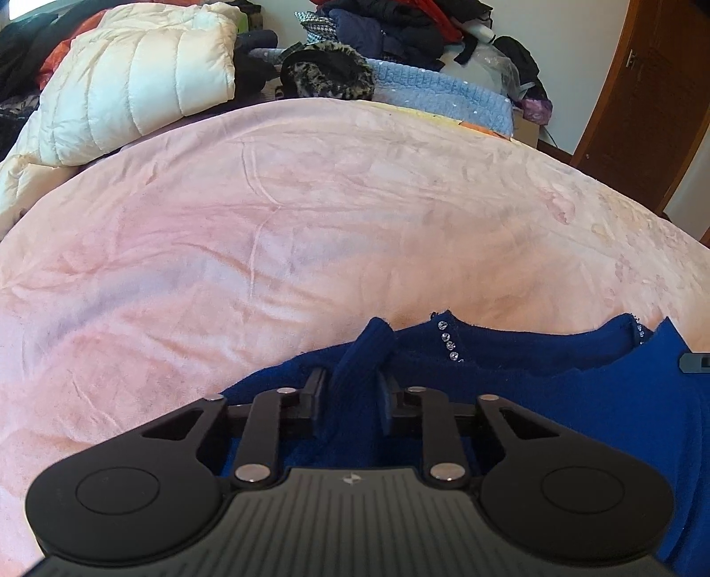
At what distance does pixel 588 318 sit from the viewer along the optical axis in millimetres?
207

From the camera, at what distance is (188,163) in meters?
0.257

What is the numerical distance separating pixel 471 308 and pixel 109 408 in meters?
0.218

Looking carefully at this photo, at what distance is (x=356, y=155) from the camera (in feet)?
0.951

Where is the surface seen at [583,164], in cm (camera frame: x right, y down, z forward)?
(154.2, -84.2, 166.8)

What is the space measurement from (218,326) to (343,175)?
0.538 ft

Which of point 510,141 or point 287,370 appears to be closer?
point 287,370

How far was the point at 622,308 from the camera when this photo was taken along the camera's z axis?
0.219 meters

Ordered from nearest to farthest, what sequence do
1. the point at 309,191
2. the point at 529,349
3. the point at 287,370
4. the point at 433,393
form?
the point at 433,393, the point at 287,370, the point at 529,349, the point at 309,191

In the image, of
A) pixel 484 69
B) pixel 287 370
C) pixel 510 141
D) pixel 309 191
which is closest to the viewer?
pixel 287 370

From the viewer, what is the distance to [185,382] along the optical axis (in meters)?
0.149

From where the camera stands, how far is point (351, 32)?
3.248ft

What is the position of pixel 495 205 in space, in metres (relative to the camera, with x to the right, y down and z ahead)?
(0.130, -0.077, 0.271)

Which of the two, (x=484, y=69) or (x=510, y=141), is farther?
(x=484, y=69)

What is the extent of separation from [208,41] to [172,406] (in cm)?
38.7

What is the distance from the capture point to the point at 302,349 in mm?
170

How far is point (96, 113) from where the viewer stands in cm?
25.5

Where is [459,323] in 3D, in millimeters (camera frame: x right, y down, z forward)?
(63, 18, 185)

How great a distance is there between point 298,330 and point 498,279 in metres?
0.142

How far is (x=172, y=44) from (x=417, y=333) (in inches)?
16.25

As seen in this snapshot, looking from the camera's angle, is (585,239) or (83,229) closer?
(83,229)

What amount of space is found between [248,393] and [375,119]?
1.105ft

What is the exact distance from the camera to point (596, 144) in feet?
5.041
